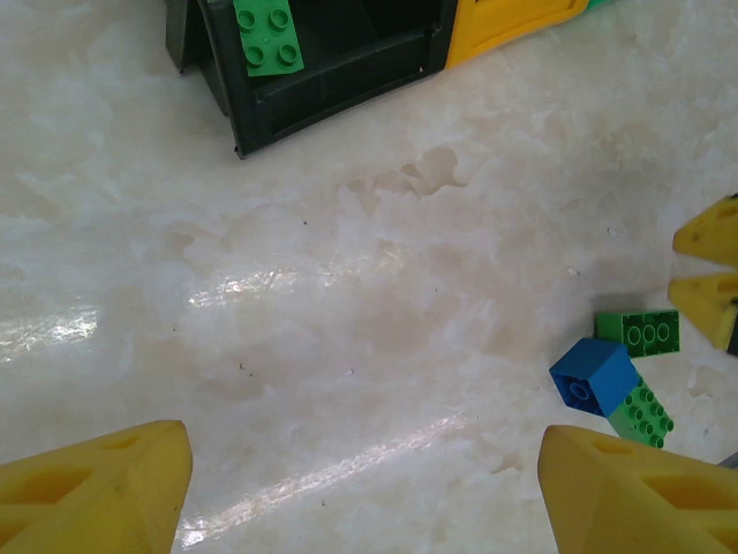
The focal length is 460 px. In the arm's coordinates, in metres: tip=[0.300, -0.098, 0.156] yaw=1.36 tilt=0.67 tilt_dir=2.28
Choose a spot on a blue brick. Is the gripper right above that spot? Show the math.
Blue brick: pixel (594, 375)
Going straight down, the gripper lands at: (237, 365)
Error right in the picture ~ 0.212 m
Error up in the picture ~ -0.012 m
Picture right, in the arm's axes = (cos(yaw), sin(yaw)) = (cos(1.36), sin(1.36)) = (0.209, 0.978)
Picture up, in the arm's axes = (-sin(yaw), cos(yaw)) = (-0.978, 0.209)
Move = error right * picture right + error up * picture up = 0.212 * (0.209, 0.978) + (-0.012) * (-0.978, 0.209) = (0.056, 0.205) m
Goal = tip + move = (0.300, -0.098) + (0.056, 0.205) = (0.356, 0.107) m
Length of the move = sqrt(0.056**2 + 0.205**2) = 0.213 m
Lined up (within 0.02 m)? 0.213 >= 0.02, so no
